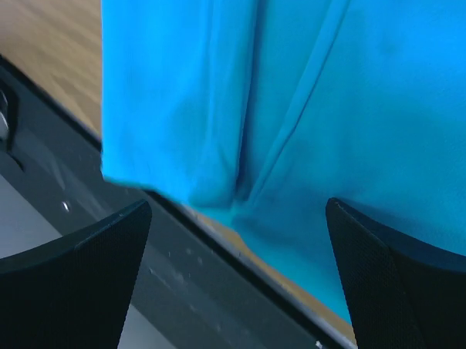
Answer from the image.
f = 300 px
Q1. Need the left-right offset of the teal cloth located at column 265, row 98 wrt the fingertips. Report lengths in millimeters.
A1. 14 mm right.

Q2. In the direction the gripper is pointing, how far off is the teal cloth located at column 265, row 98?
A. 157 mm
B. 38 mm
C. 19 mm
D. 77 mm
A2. B

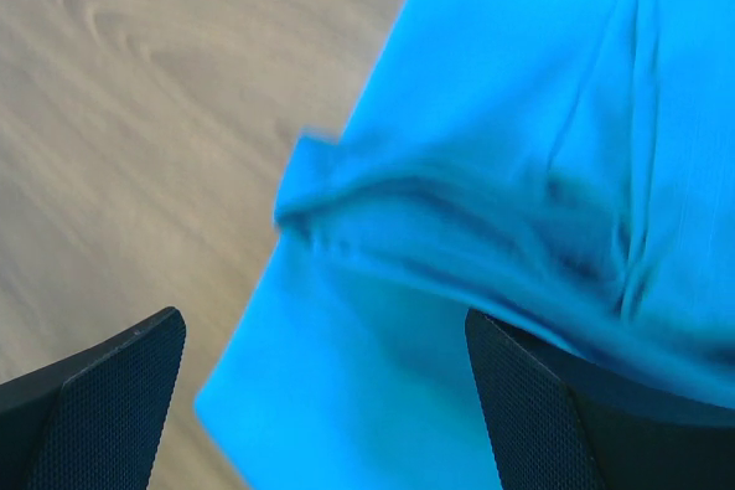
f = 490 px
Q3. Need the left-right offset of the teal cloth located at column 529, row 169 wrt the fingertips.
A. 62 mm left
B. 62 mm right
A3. B

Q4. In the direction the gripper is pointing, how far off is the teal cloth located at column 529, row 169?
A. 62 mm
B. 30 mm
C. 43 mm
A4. B

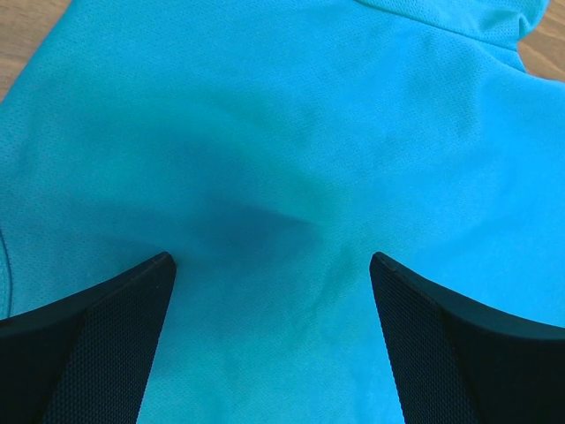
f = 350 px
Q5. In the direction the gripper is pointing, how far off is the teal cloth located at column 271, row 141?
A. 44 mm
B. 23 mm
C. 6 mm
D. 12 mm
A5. A

